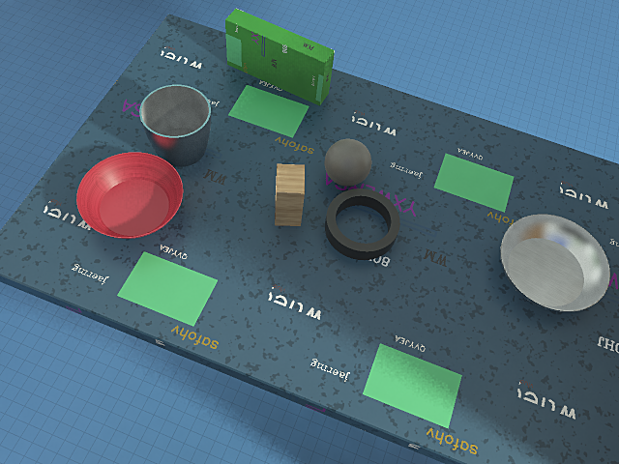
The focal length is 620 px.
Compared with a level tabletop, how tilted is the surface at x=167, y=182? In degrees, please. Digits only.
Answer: 54
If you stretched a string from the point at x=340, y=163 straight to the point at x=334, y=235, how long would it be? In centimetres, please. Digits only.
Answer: 10
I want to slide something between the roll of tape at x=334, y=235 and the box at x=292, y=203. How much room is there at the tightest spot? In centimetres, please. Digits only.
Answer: 3
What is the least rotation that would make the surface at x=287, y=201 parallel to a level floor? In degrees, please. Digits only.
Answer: 90
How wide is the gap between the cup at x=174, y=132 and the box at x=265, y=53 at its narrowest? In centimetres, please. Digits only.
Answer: 13
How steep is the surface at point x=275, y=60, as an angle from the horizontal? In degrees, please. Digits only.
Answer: 90
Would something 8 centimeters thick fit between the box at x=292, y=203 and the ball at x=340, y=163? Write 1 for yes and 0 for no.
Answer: 0
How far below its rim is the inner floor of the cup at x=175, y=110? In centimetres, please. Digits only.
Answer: 8
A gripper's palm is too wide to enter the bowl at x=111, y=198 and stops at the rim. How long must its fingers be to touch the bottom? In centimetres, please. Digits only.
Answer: 3
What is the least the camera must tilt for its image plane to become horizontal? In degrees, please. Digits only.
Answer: 31
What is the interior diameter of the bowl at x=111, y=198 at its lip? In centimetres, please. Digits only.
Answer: 13
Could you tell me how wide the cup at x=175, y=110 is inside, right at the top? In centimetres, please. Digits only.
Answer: 9
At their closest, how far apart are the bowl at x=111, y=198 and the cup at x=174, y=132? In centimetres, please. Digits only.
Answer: 1
